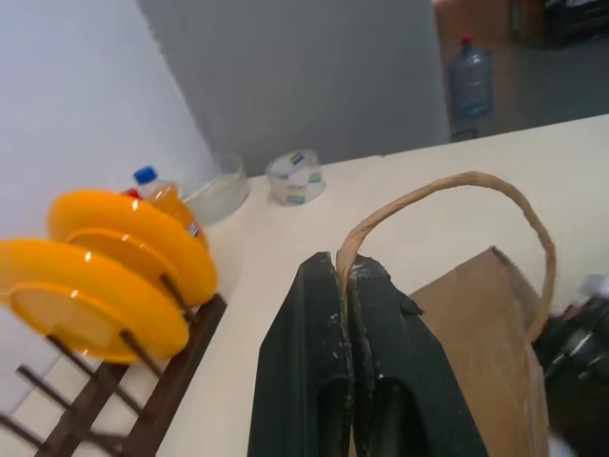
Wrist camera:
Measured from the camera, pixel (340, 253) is 9.2 cm away.
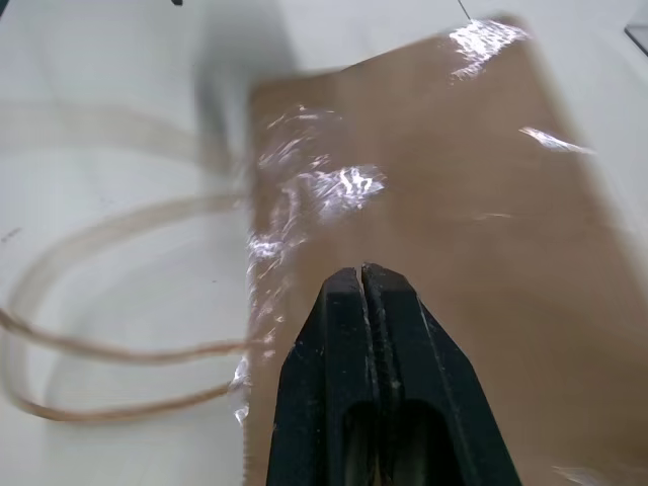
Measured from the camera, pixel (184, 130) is 23.8 cm away.
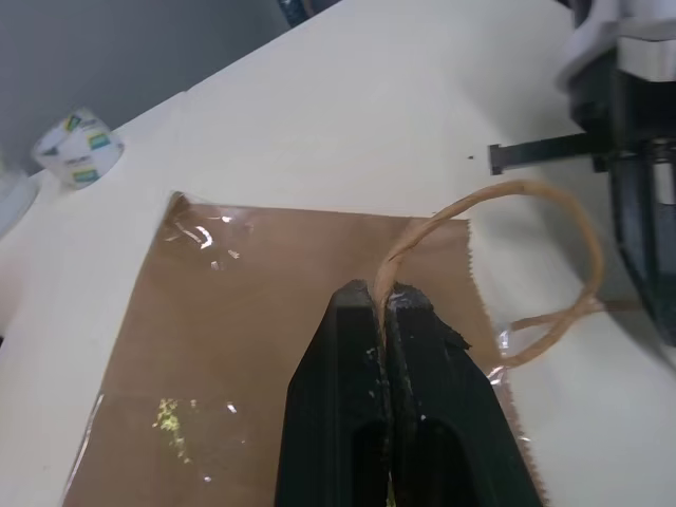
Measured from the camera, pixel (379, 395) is 6.1 cm away.
